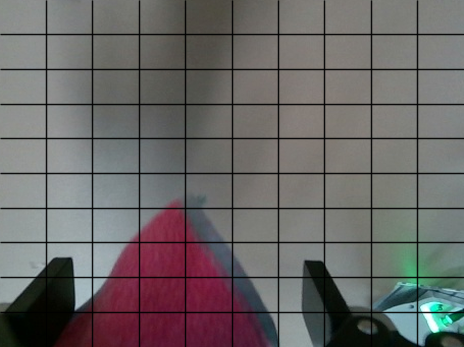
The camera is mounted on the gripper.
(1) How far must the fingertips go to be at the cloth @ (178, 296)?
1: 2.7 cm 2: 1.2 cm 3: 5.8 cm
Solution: 1
